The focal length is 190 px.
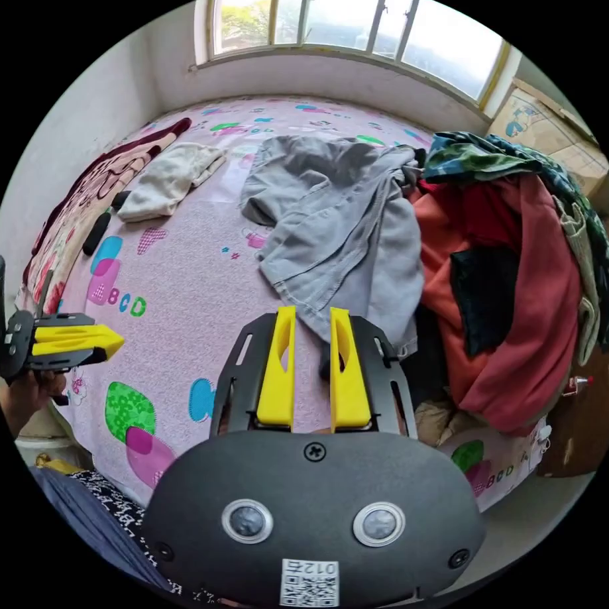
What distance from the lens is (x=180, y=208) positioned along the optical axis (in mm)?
410

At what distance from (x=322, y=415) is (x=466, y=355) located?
0.265 metres

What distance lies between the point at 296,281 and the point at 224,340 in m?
0.173

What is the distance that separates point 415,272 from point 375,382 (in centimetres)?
25.0

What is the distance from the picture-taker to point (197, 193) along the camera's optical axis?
1.421 feet

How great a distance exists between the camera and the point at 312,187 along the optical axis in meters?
0.460

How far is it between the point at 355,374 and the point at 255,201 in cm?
43.8

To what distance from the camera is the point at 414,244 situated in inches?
9.85

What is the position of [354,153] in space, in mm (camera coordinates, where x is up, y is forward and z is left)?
(409, 394, -133)

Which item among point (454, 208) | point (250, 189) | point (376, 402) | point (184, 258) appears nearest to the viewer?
point (376, 402)

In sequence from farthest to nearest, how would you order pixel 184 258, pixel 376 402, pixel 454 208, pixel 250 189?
pixel 250 189 → pixel 184 258 → pixel 454 208 → pixel 376 402

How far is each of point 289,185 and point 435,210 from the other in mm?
381

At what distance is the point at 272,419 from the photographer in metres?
0.057

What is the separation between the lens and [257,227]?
15.78 inches

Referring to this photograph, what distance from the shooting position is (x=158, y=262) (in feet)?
1.137

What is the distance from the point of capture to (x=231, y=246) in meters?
0.376

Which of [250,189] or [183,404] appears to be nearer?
[183,404]

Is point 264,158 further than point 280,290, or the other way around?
point 264,158

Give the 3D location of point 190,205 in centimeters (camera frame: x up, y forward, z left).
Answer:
(27.1, 41.4, 31.5)

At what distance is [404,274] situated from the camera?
0.252 m

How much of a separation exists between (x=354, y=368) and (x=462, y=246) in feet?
1.135

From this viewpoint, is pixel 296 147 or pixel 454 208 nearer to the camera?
pixel 454 208

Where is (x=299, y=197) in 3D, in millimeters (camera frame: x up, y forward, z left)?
(280, 442, 15)
